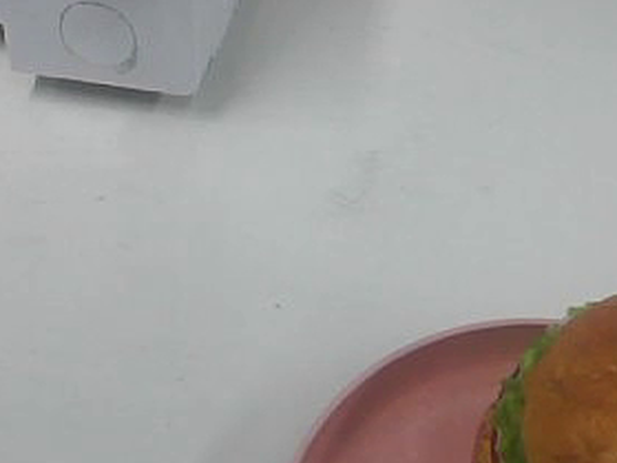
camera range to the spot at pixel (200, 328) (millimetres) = 449
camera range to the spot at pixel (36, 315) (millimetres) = 451
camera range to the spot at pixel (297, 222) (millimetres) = 494
